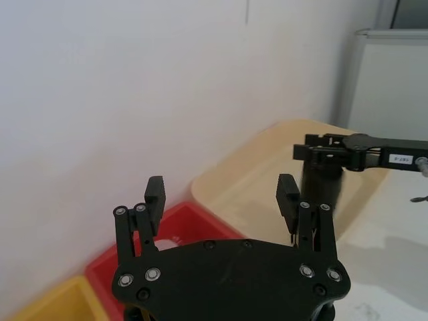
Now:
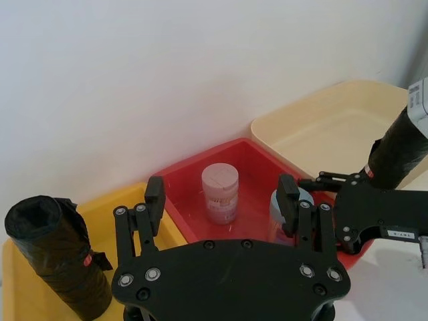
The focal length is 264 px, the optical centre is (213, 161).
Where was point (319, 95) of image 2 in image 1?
[256, 144]
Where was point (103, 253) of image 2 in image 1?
out of view
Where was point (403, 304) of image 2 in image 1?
out of view
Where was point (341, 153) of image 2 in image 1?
hidden
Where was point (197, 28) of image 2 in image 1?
[113, 112]
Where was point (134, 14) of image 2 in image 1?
[34, 114]
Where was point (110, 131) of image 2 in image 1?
[23, 236]
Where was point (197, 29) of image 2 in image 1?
[114, 113]
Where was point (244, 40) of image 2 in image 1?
[168, 112]
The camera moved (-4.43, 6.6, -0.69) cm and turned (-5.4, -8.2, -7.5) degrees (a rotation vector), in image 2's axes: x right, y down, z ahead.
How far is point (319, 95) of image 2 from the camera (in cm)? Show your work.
In image 1: (256, 144)
Lens distortion: small
Corrected for the turn = (256, 144) rotated by (5.4, 8.2, 7.5) degrees = (300, 126)
Parallax in y = 126 − 95 = 31 px
Pixels from centre = 126 − 161 = -35 px
Depth = (focal length × move down − pixels from centre × move ahead) ÷ parallax = (264 × 6.6 − (-35) × (-0.69)) ÷ 31 = (1742.4 − 24.15) ÷ 31 = 1718.25 ÷ 31 = 55.4 cm
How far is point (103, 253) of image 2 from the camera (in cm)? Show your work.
In image 1: out of view, so can't triangulate
Depth ≈ 31.6 cm
